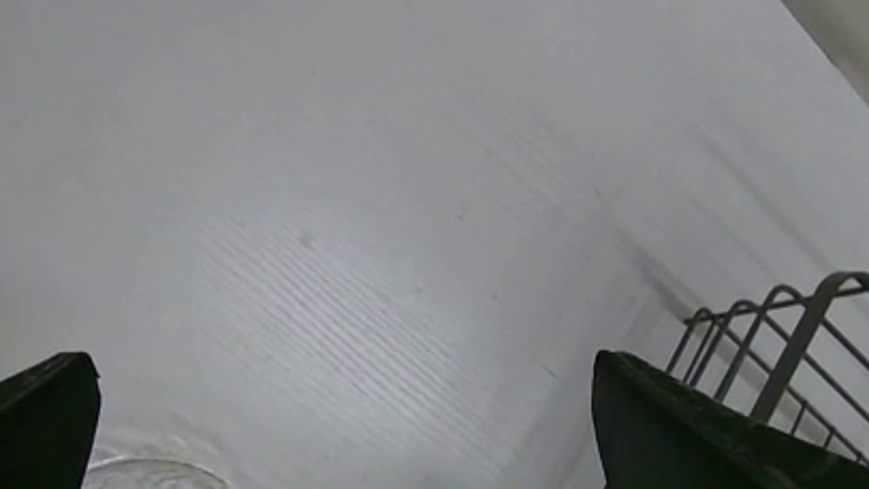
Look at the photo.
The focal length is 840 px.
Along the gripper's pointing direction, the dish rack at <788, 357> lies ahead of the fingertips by 11 centimeters.
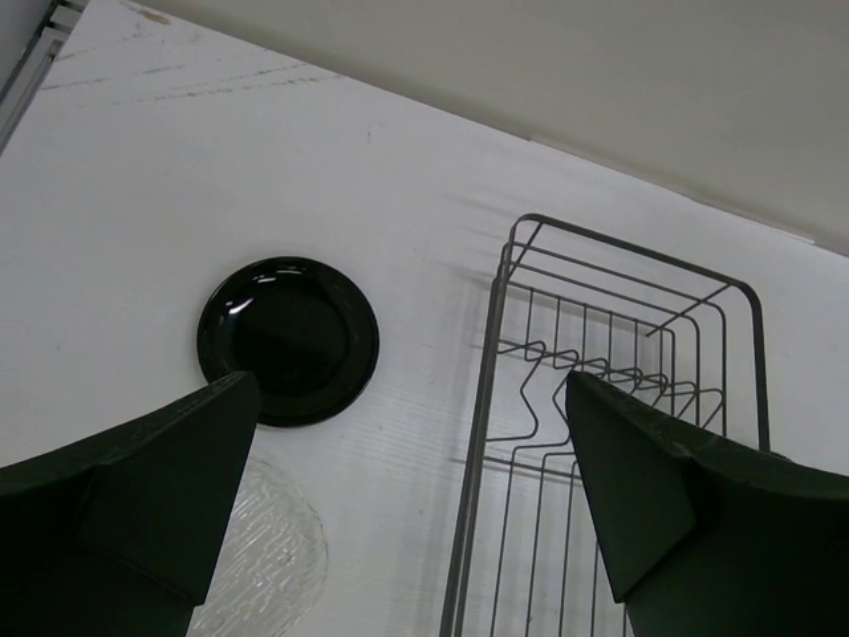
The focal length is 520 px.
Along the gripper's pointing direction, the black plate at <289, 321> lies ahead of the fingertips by 21 centimeters.
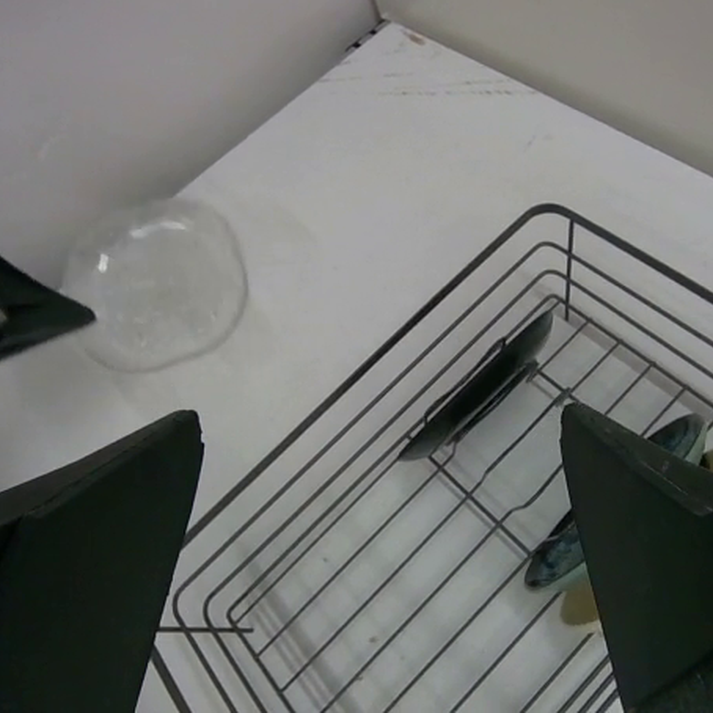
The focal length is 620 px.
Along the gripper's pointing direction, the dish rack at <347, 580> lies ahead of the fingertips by 8 centimeters.
